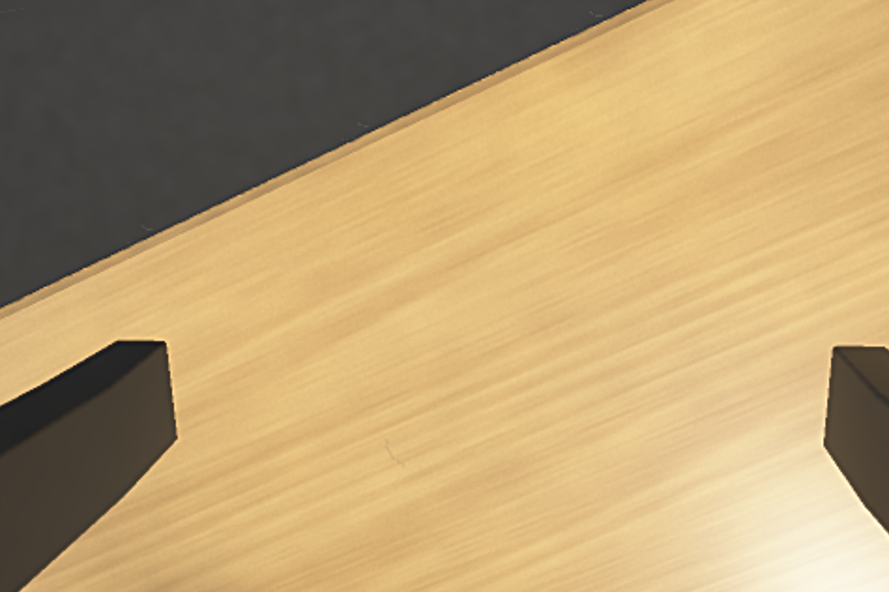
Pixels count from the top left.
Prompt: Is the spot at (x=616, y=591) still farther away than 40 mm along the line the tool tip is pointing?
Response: Yes.

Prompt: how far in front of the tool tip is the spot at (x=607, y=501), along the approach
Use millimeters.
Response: 62

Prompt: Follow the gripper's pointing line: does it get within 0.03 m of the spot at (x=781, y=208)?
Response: No.

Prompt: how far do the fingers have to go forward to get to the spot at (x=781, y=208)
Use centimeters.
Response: 6.3

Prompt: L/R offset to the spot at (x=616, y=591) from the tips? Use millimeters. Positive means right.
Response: +26

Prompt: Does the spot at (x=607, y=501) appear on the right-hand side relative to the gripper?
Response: Yes.

